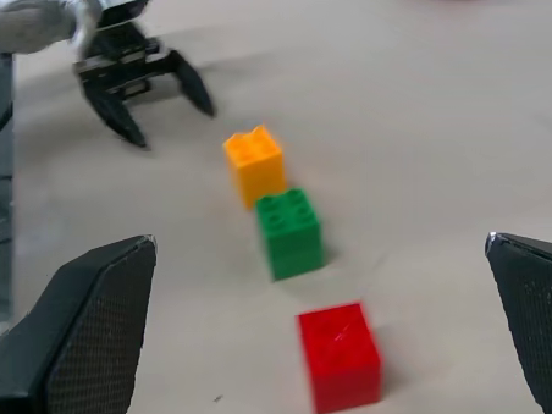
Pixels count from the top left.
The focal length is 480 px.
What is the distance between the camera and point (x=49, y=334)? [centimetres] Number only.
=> 6.2
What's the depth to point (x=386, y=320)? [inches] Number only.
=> 9.7
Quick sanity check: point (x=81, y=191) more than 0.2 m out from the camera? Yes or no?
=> yes
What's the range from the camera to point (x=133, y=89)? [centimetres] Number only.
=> 43.0
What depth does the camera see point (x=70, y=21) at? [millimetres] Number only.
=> 406
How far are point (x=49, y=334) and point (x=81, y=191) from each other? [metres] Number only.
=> 0.312
